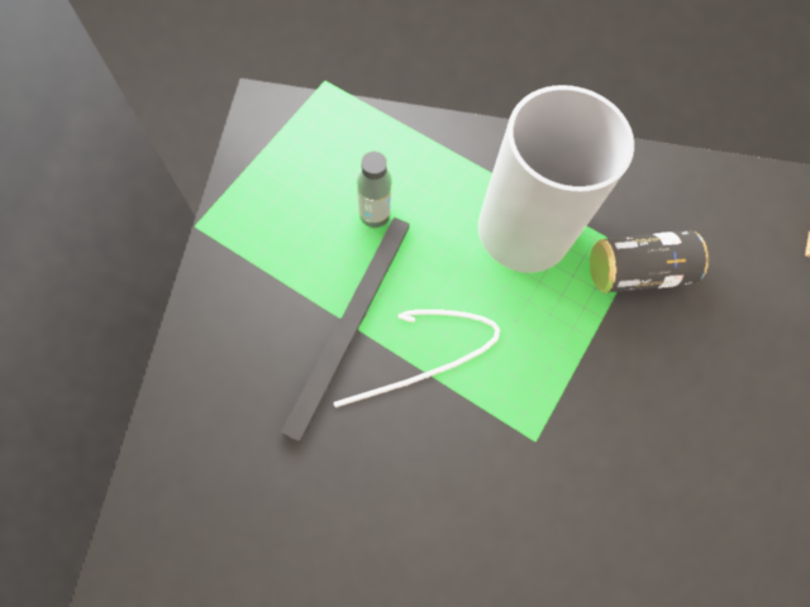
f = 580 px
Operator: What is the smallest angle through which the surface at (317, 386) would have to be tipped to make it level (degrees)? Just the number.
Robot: 1
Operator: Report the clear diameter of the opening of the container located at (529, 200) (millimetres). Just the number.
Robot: 118
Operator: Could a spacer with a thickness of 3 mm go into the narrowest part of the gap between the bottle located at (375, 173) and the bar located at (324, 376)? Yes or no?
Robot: yes
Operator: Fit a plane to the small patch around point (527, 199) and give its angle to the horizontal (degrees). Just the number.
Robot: 90
